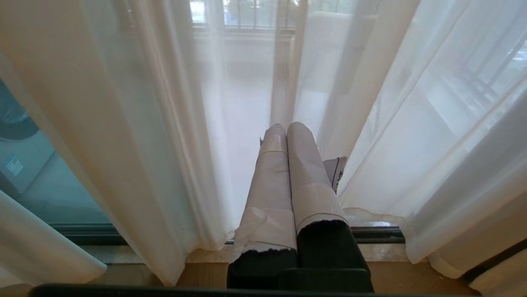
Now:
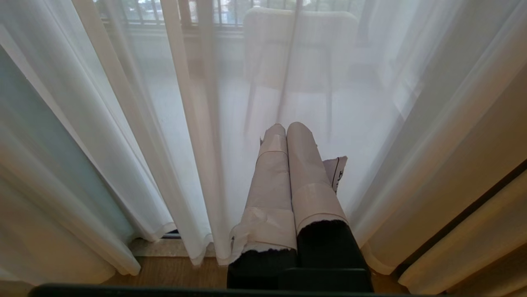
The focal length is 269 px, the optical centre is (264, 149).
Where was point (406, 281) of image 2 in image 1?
[478, 285]
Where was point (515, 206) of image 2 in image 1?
out of view
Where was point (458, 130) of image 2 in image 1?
out of view
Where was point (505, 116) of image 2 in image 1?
out of view
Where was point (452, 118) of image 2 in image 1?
out of view
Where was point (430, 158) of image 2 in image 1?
out of view
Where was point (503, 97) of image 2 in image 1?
out of view
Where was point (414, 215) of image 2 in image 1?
[505, 220]
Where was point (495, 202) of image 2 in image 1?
out of view
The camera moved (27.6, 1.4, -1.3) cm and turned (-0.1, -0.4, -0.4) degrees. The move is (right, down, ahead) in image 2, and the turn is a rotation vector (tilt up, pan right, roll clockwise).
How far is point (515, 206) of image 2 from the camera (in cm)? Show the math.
In image 1: out of view, so can't triangulate
Depth: about 64.8 cm
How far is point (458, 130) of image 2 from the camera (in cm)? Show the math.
In image 1: out of view, so can't triangulate
Depth: about 55.2 cm
